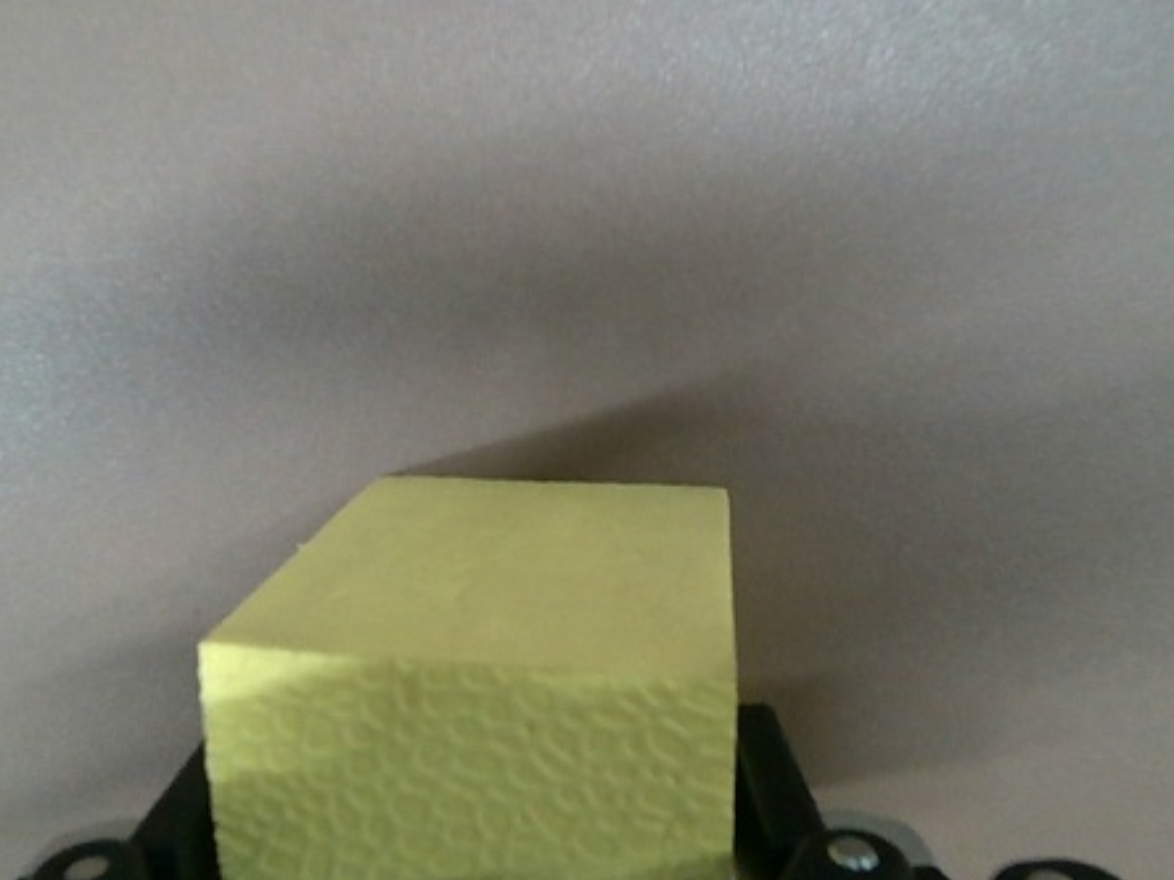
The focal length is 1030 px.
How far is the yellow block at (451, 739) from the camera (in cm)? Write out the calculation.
Real size ≈ 5.8 cm
Opposite edges: (207, 739), (733, 739)
Size in the image = 733 − 207 = 526 px
Depth = focal length × real size / size in the image = 1030 × 5.8 / 526 = 11.4 cm
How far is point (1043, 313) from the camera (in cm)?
15.5
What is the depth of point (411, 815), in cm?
11.2
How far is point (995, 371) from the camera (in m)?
0.158
